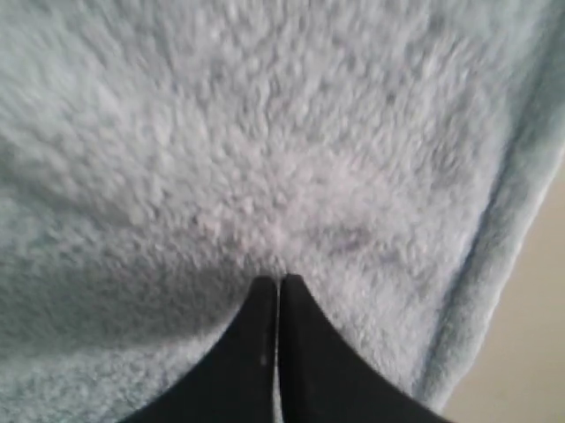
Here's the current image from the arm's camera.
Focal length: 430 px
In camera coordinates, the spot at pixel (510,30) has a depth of 4.6 inches.
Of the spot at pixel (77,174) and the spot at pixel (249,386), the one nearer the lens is the spot at pixel (249,386).
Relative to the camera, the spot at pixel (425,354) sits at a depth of 6.5 inches.
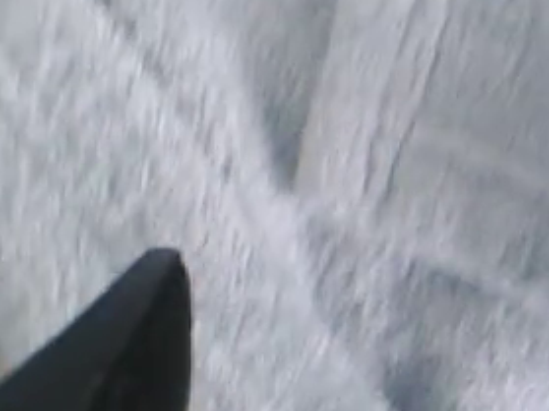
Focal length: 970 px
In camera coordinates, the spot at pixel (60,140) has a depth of 8.2 inches.
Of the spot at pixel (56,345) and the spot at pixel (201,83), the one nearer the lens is the spot at pixel (56,345).
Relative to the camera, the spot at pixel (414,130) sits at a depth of 7.8 inches.
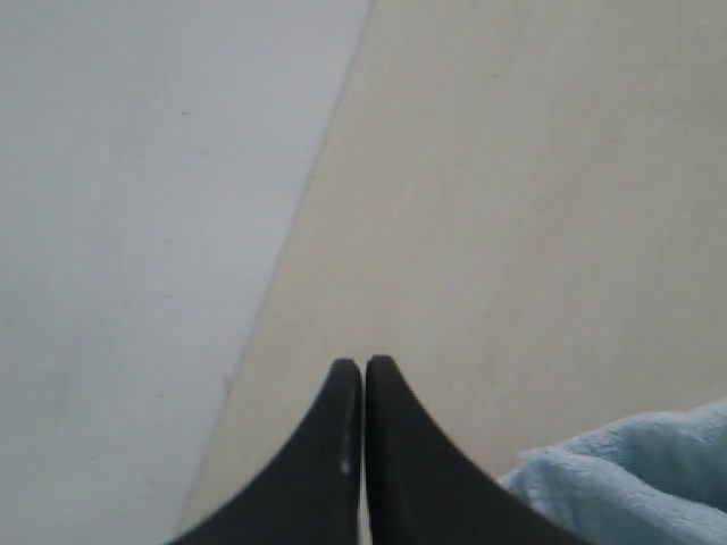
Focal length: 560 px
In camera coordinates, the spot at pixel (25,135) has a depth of 14.3 inches.
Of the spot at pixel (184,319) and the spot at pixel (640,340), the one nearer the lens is the spot at pixel (640,340).
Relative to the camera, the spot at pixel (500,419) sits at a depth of 12.4 inches.
